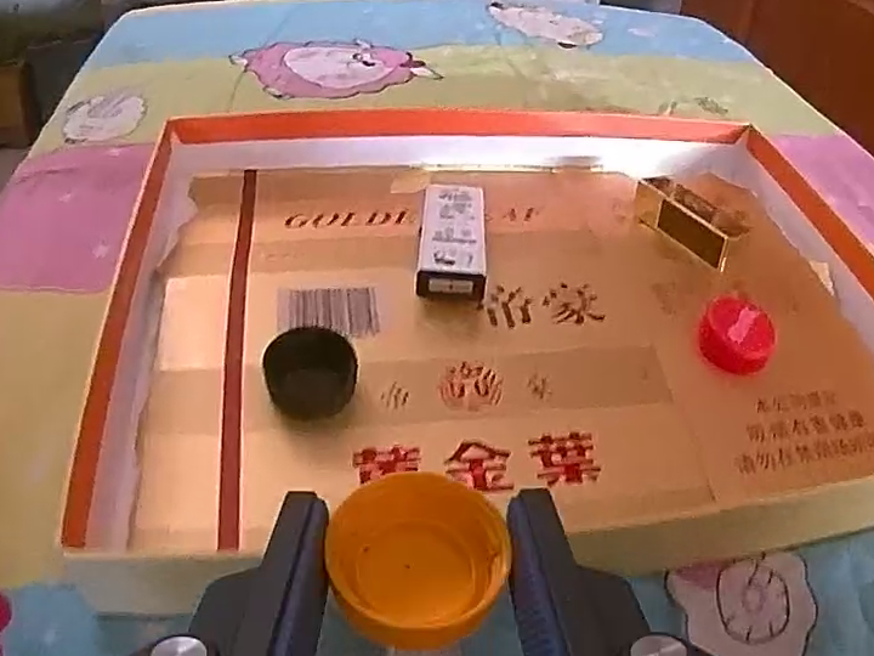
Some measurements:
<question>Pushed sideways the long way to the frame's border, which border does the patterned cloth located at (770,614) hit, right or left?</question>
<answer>left</answer>
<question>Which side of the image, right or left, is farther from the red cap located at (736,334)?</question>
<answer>left</answer>
